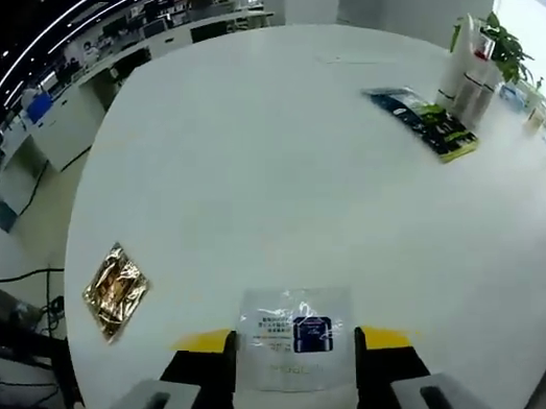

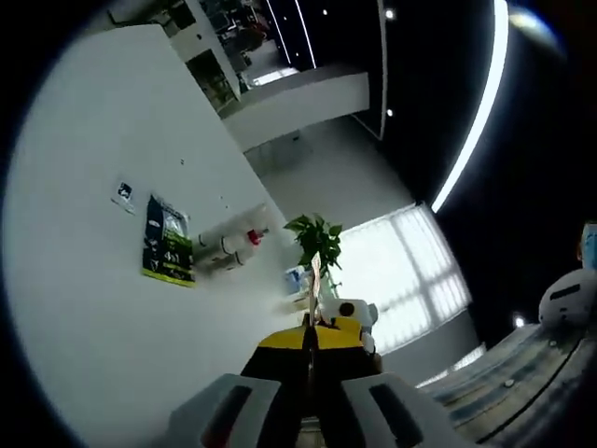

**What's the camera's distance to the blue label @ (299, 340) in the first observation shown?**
Estimated at 11.0 cm.

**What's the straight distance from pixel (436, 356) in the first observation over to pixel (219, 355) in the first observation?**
Roughly 13.6 cm in a straight line.

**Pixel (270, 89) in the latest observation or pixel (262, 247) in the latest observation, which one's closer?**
That's pixel (262, 247) in the latest observation.

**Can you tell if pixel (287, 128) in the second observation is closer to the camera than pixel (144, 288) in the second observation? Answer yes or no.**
no

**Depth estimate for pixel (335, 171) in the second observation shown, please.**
Maybe 297.5 cm.

